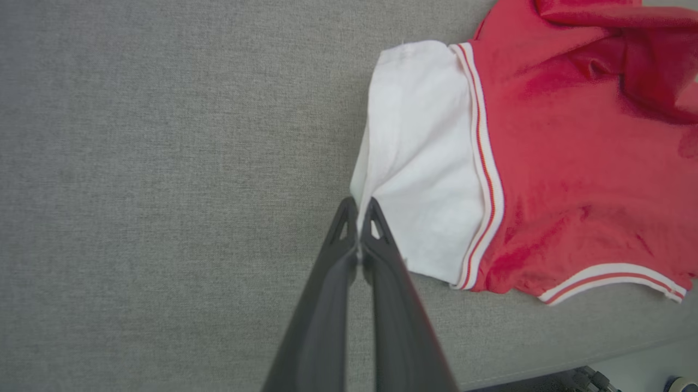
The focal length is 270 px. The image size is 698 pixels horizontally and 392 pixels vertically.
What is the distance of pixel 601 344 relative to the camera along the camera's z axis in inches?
8.00

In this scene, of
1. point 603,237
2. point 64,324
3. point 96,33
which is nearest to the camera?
point 64,324

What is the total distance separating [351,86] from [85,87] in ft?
0.535

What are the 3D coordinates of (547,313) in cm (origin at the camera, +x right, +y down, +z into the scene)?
(14.7, 9.3, 19.1)

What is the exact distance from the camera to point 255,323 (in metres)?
0.155

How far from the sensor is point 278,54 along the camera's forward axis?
176mm

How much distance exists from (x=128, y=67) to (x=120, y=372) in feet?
0.591

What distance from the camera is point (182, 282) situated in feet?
0.491

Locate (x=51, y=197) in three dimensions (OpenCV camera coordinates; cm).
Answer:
(-16.6, 0.6, 14.1)

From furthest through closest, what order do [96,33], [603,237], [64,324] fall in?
1. [603,237]
2. [96,33]
3. [64,324]

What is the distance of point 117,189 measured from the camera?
0.485 feet

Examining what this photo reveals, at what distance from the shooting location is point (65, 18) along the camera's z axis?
15.8 cm

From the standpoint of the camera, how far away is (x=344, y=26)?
0.619ft

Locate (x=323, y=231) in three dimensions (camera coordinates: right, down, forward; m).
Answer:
(-0.016, 0.028, 0.166)

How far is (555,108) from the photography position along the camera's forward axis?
8.29 inches

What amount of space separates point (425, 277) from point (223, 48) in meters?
0.200

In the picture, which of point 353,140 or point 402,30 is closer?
point 353,140

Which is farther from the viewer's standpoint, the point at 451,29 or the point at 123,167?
the point at 451,29

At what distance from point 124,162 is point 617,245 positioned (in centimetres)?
35.8

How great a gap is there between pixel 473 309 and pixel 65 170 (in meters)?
0.266

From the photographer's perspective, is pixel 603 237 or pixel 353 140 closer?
pixel 353 140

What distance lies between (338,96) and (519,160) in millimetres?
139

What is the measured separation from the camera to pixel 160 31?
16.6cm
